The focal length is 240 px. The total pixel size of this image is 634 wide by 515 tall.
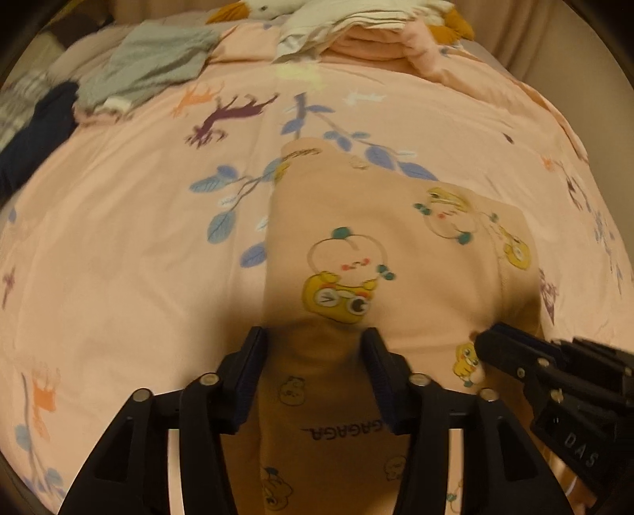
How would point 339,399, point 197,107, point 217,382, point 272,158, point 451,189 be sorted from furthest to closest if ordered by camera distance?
point 197,107
point 272,158
point 451,189
point 339,399
point 217,382

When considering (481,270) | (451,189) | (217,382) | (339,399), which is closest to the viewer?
(217,382)

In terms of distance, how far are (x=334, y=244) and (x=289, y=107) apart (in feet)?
0.67

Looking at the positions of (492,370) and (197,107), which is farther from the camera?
(197,107)

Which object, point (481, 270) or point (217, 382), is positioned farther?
point (481, 270)

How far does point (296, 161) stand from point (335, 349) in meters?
0.11

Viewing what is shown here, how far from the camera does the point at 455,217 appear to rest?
0.13m

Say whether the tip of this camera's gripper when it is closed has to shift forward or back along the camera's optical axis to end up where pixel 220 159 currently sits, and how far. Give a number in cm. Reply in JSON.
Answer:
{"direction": "forward", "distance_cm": 5.1}

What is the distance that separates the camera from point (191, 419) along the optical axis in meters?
0.06

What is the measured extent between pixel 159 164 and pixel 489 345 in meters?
0.29

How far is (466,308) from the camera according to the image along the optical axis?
4.59 inches

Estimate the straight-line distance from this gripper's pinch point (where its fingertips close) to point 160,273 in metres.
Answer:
0.10

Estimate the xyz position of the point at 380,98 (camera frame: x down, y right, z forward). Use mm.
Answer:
(-229, 85, 255)

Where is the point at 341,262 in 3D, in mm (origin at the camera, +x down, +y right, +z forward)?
(-4, 12, 113)

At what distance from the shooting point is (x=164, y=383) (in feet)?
0.34

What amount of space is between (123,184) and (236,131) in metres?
0.12

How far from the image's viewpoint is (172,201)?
0.16 metres

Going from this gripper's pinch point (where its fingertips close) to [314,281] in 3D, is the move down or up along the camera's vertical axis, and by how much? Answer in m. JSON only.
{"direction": "up", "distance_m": 0.030}

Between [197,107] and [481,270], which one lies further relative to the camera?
[197,107]

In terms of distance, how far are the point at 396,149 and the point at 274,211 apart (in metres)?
0.15

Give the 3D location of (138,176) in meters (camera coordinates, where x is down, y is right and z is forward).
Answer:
(-0.087, -0.164, 0.167)

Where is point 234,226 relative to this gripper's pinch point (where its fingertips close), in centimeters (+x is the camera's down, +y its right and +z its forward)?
(-6.4, -5.4, 2.1)

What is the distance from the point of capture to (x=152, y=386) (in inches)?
4.01

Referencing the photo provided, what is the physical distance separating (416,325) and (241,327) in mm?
91

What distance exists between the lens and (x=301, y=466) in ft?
0.28

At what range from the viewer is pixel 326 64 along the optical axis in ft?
0.89

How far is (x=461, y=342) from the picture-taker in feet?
0.38
